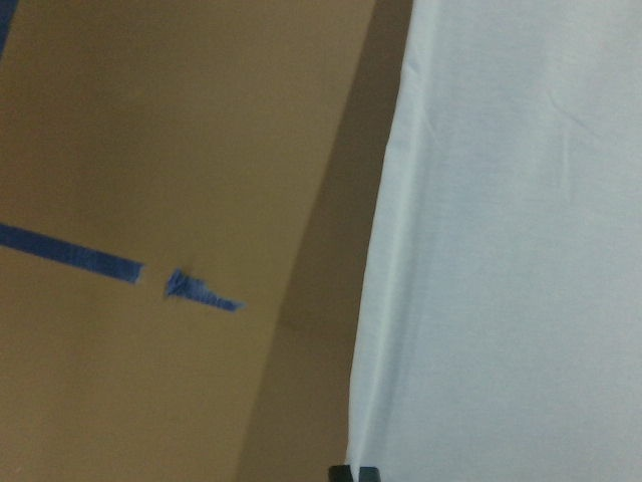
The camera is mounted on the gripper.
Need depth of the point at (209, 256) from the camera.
21.2 centimeters.
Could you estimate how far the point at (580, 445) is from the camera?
21.4 centimeters.
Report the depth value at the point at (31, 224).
21.2 centimeters.
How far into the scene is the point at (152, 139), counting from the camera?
21.1 centimeters.
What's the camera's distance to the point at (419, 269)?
21.1 centimeters.
